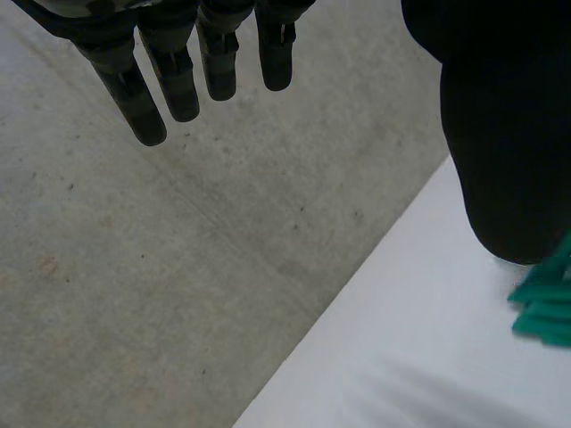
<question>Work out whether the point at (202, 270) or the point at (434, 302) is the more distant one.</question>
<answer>the point at (202, 270)</answer>
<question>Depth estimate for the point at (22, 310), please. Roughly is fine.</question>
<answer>0.55 meters</answer>
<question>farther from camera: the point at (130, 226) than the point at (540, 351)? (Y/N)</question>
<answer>Y</answer>
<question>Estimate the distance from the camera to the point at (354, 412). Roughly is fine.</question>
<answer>0.37 meters</answer>
